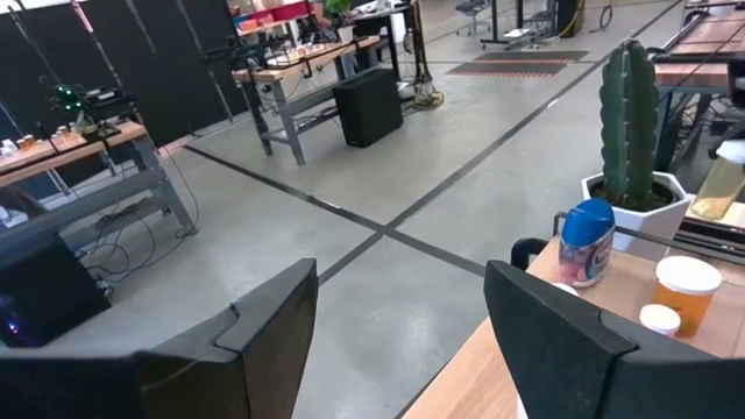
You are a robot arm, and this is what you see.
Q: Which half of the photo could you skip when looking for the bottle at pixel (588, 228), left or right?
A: left
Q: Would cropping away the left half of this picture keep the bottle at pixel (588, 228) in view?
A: yes
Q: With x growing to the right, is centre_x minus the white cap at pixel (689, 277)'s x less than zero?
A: yes
